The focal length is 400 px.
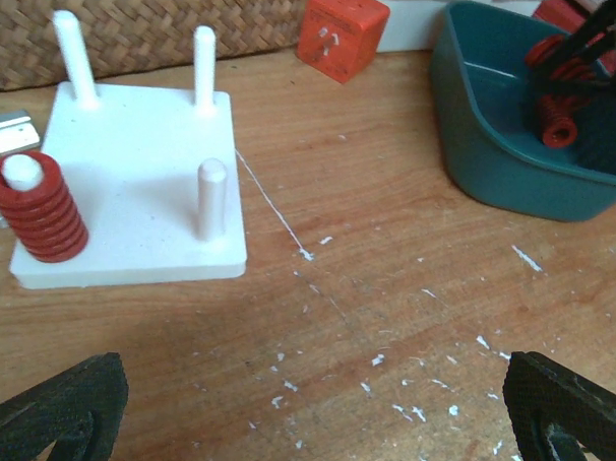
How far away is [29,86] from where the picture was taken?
11.56 inches

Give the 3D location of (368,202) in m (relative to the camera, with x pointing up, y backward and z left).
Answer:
(0.021, -0.299, -0.046)

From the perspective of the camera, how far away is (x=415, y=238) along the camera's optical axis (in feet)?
0.94

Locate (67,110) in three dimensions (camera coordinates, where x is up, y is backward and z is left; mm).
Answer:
(82, -269, 163)

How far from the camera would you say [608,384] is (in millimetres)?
248

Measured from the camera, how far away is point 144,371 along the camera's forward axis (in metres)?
0.20

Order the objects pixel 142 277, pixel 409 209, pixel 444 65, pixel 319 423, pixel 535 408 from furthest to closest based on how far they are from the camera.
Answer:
pixel 444 65
pixel 409 209
pixel 142 277
pixel 319 423
pixel 535 408

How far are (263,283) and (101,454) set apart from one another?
0.516ft

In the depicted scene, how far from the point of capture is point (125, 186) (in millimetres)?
243

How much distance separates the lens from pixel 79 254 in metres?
0.21

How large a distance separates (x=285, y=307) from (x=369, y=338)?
5.3 cm

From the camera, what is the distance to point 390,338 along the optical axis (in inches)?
9.31

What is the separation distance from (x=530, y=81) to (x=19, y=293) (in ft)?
1.70

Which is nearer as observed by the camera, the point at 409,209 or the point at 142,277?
the point at 142,277

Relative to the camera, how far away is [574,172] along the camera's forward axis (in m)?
0.27

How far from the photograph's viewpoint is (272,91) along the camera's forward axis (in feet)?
1.16

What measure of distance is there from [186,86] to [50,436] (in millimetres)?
310

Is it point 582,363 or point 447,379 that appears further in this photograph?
point 582,363

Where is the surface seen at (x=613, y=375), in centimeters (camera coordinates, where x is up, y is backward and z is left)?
(-9.5, -25.3, -20.0)

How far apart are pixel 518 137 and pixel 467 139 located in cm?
12.9

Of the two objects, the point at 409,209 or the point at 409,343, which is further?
the point at 409,209

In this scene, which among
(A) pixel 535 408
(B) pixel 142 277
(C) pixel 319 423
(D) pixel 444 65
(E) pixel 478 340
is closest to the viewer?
(A) pixel 535 408

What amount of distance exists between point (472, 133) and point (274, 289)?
0.605 feet
